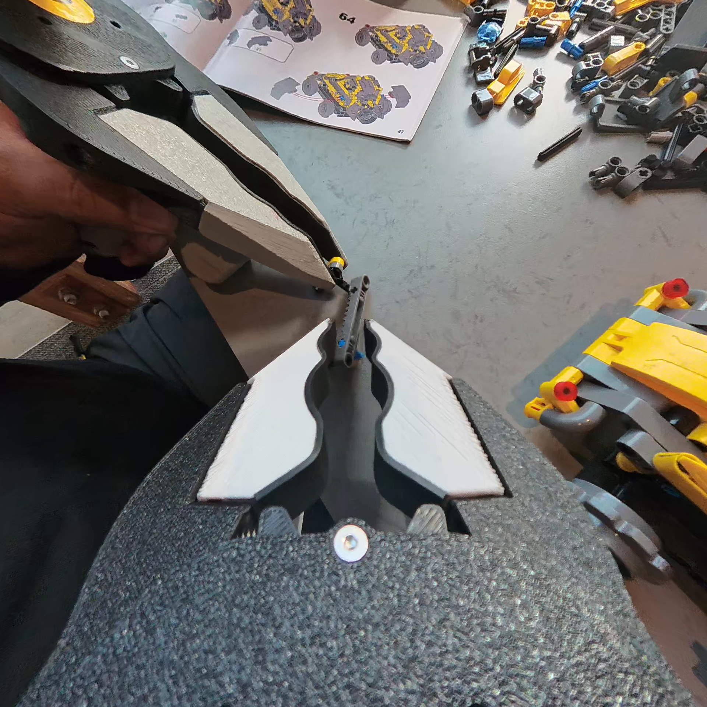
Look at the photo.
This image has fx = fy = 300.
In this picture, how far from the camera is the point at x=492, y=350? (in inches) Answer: 6.0 inches
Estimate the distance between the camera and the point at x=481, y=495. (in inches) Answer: 2.5 inches
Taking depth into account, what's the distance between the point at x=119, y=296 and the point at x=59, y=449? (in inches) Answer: 39.6 inches
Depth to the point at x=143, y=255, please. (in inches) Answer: 6.7 inches
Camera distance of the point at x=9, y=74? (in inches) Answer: 3.5 inches
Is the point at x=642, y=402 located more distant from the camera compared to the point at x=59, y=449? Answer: no
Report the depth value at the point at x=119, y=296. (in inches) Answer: 36.7 inches
